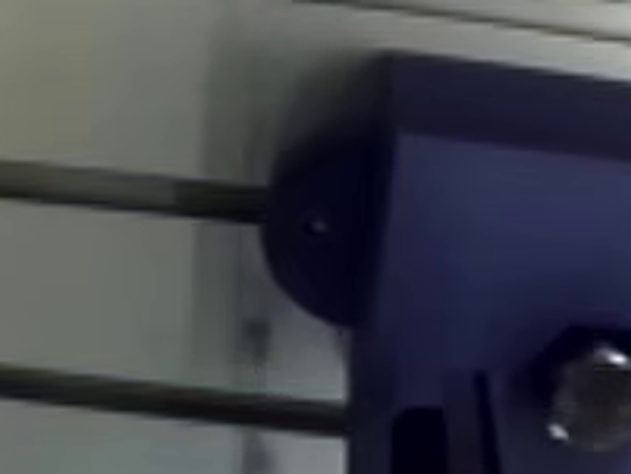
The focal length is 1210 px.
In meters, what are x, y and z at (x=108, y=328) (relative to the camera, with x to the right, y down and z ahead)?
(-0.048, 0.021, 0.274)

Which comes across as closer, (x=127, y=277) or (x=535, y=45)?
(x=535, y=45)

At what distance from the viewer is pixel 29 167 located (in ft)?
0.879

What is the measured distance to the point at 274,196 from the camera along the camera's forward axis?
0.821ft

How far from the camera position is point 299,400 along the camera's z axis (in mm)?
282

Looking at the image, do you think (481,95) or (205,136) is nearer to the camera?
(481,95)

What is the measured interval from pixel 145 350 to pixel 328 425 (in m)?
0.046

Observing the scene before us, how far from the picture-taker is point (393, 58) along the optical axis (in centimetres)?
24.2

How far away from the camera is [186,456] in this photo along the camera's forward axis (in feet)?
0.933

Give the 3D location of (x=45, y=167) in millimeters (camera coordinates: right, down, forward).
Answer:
(-61, -16, 268)

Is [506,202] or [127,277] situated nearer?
[506,202]

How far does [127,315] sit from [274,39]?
0.235ft

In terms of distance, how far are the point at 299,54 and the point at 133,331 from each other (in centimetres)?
7.4

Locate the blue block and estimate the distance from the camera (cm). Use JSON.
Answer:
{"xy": [598, 218], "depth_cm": 18.6}

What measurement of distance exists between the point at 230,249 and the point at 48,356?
52mm

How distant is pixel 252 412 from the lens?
28.3 centimetres

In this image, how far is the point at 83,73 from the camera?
0.254m

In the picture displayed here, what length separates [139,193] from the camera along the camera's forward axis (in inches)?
10.55
